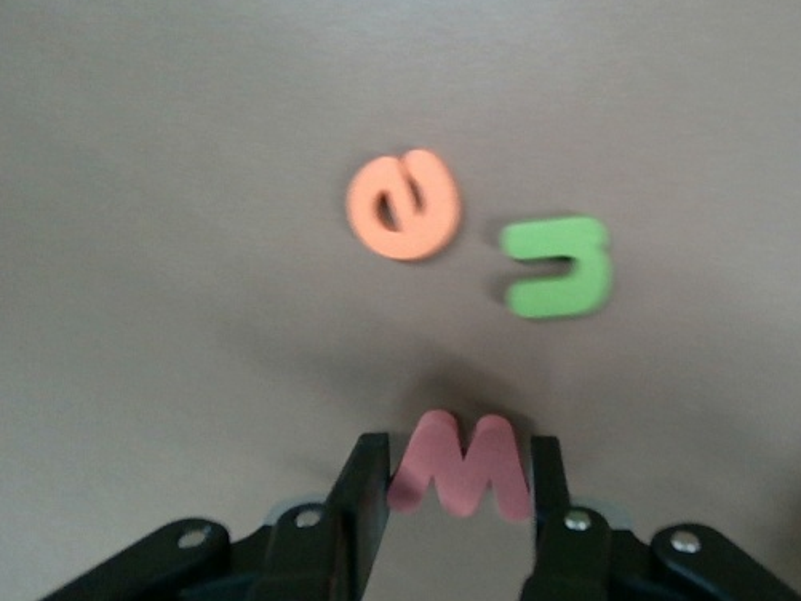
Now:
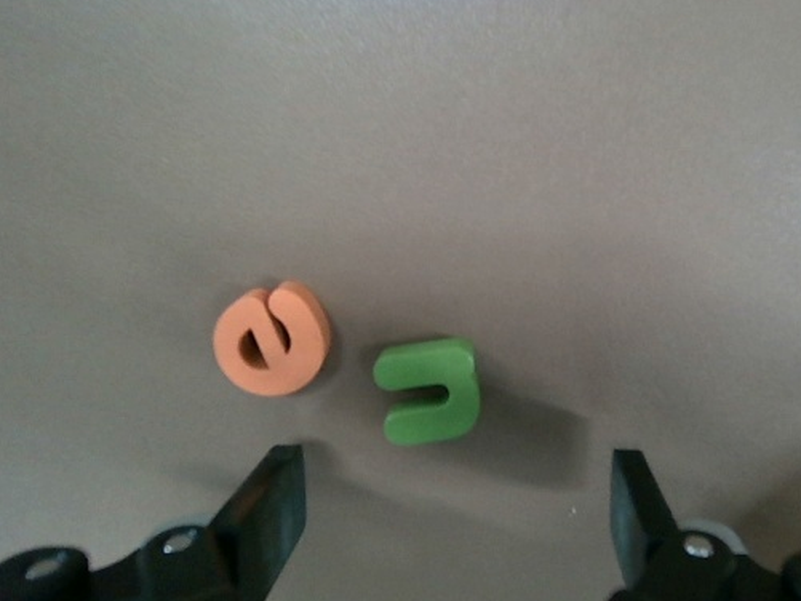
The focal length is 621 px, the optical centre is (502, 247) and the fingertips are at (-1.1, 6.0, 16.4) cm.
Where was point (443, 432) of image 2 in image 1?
[571, 306]
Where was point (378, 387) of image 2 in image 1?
[505, 255]
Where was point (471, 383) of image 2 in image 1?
[602, 254]
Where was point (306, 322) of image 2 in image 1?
[439, 183]
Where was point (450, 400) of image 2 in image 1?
[579, 272]
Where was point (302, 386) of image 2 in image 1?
[432, 251]
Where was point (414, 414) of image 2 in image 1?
[542, 287]
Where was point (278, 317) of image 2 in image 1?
[412, 178]
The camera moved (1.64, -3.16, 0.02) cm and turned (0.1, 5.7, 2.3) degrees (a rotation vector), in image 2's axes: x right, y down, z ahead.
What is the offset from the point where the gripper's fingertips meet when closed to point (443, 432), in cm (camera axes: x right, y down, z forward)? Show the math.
Match in image 1: (571, 306)
Lens distortion: small
Without the rotation = (571, 306) rotated by (-0.1, -5.7, -2.3) degrees = (511, 305)
Parallax in y = 305 - 432 = -127 px
Pixels from centre = 305 - 247 = 58 px
Depth = (focal length * move down - pixels from centre * move ahead) / parallax = (621 * (-3.16) - 58 * 0.02) / (-127) = (-1962.36 - 1.16) / (-127) = -1963.52 / (-127) = 15.5 cm
Right of the camera = (x - centre x) * depth / focal length = (443 - 502) * 15.5 / 621 = -1.5 cm
Down from the camera = (y - centre y) * depth / focal length = (432 - 247) * 15.5 / 621 = 4.6 cm
Offset = (right, down, depth) - fingertips = (-1.5, 4.6, 15.5) - (-1.1, 6.0, 16.4) = (-0.4, -1.4, -0.9) cm
Is that point where the fingertips would close? maybe
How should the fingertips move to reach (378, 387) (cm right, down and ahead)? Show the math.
Match in image 1: (505, 255)
Lens distortion: small
Without the rotation = (505, 255) rotated by (-0.1, -5.7, -2.3) degrees = (443, 257)
Parallax in y = 257 - 387 = -130 px
Pixels from centre = 257 - 247 = 10 px
Depth = (focal length * move down - pixels from centre * move ahead) / parallax = (621 * (-3.16) - 10 * 0.02) / (-130) = (-1962.36 - 0.2) / (-130) = -1962.56 / (-130) = 15.1 cm
Right of the camera = (x - centre x) * depth / focal length = (378 - 502) * 15.1 / 621 = -3.0 cm
Down from the camera = (y - centre y) * depth / focal length = (387 - 247) * 15.1 / 621 = 3.4 cm
Offset = (right, down, depth) - fingertips = (-3.0, 3.4, 15.1) - (-1.1, 6.0, 16.4) = (-1.9, -2.6, -1.3) cm
Is that point where the fingertips would close? no
